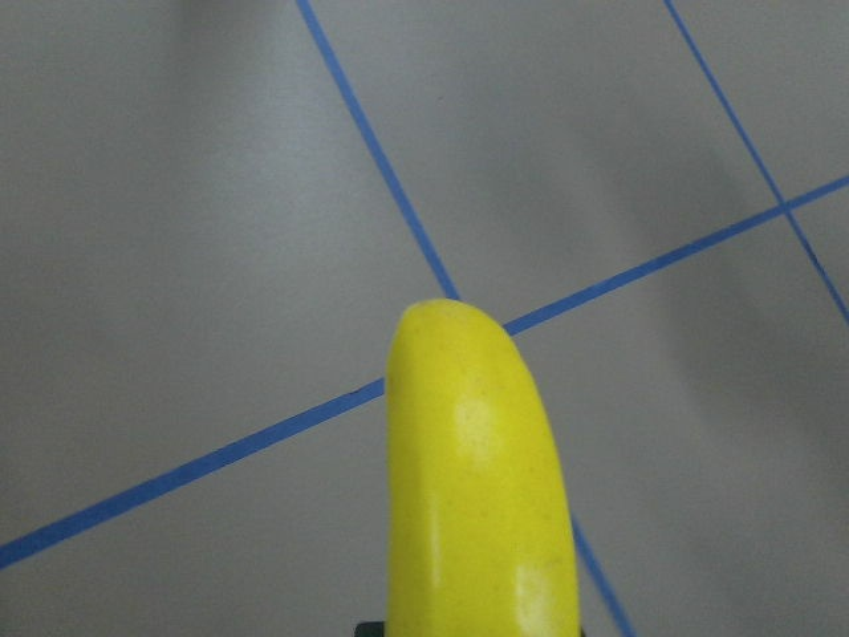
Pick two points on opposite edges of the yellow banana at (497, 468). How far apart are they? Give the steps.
Actual size ~ 4.0 cm
Endpoints: (389, 468), (559, 468)
Size in the image = 559 - 389 = 170 px
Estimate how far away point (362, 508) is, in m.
0.362
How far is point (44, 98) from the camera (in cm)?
35.9
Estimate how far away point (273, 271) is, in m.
0.383
